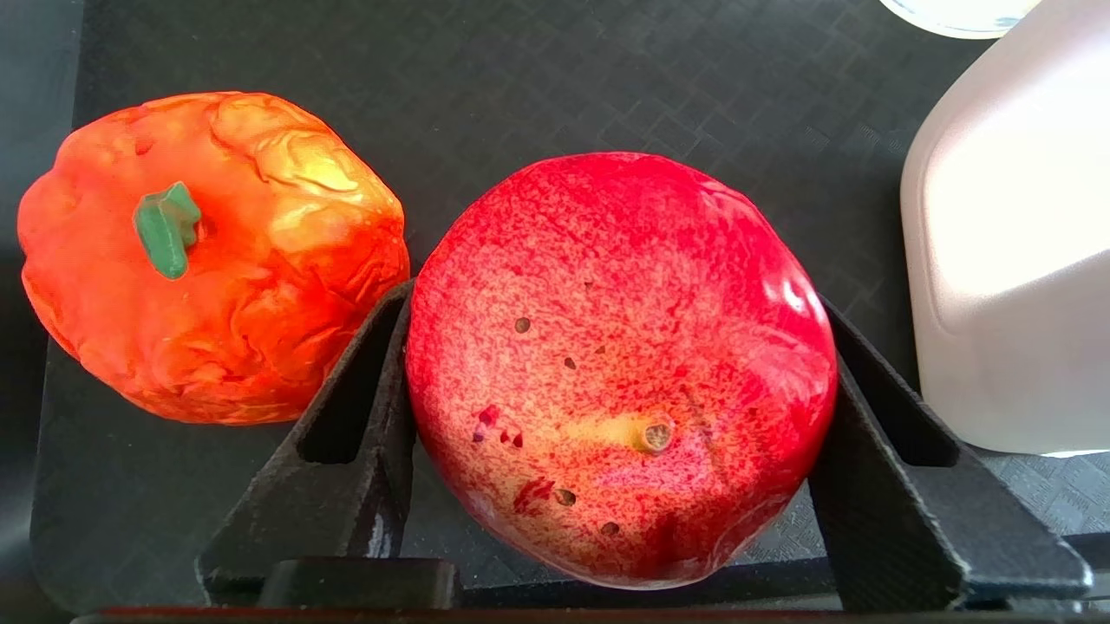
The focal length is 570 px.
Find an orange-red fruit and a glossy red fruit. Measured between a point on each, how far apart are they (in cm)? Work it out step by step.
Orange-red fruit: at (212, 261), depth ≈ 10.4 cm
Glossy red fruit: at (620, 364), depth ≈ 7.3 cm
Gap in the image plane ≈ 7.4 cm
Depth gap = 10.4 - 7.3 = 3.1 cm
Distance = √(gap in the image plane² + depth gap²) = √(7.4² + 3.1²) = 8.0 cm
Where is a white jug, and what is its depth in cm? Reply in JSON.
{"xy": [1015, 261], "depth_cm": 12.6}
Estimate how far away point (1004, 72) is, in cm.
11.8
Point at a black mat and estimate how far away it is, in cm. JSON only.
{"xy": [519, 86], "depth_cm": 17.3}
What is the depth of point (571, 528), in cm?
7.7
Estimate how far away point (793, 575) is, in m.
0.13
